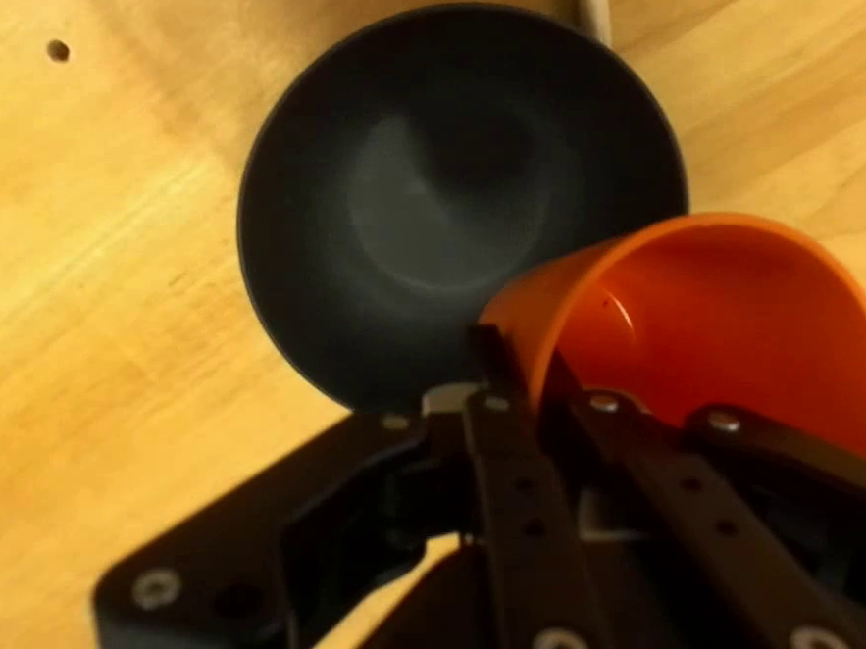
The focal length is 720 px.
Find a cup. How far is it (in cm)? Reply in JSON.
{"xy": [740, 325], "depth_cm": 18.8}
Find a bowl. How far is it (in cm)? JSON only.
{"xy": [427, 208], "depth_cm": 33.3}
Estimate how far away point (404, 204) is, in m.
0.332
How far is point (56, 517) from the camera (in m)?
0.418
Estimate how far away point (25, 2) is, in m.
0.302
